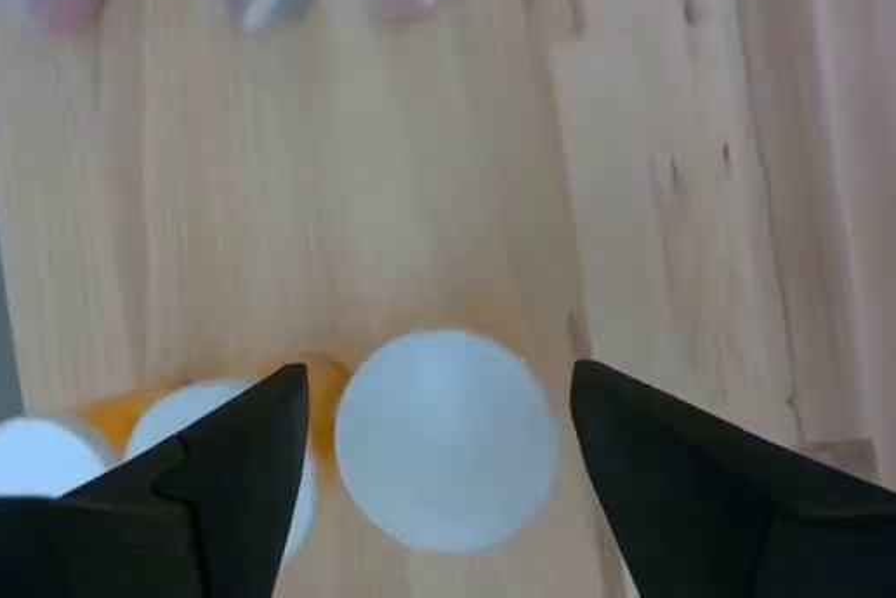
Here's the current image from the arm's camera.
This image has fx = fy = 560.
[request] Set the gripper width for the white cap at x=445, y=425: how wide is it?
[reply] Approx. 2 in.
